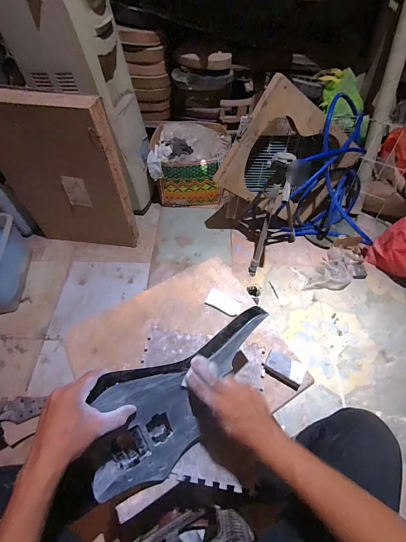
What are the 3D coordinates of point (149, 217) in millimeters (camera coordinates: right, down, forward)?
(-293, -295, 1487)

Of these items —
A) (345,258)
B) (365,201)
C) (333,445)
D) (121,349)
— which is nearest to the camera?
(333,445)

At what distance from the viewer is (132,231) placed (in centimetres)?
128.3

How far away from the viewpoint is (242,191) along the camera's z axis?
3.917ft

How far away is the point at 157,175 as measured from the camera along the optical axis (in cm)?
132.9

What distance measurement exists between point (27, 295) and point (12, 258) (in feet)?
0.616

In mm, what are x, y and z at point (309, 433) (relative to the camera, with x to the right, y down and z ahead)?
(224, 341, 568)

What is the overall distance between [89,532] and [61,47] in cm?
151.8

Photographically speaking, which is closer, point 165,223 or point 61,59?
point 61,59

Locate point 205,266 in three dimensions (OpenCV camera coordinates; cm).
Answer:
(0.7, -1.5, 84.0)

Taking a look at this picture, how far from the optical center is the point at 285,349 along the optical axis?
0.692 meters

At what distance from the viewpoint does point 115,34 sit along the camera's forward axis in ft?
3.398

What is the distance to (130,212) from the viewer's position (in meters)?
1.233

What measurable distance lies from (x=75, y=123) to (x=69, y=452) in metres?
1.365

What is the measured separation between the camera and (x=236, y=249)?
1.369 metres

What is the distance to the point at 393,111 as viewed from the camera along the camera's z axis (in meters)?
1.478

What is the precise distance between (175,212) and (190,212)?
3.34 inches

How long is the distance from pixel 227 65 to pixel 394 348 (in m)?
1.496

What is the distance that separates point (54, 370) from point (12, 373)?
14.9 centimetres

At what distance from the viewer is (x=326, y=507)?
347 millimetres

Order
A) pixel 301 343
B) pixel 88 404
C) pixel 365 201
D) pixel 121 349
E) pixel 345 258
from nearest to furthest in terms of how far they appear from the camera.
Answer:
pixel 88 404 < pixel 121 349 < pixel 301 343 < pixel 345 258 < pixel 365 201

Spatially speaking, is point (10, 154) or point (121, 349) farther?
point (10, 154)

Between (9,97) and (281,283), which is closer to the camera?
(9,97)
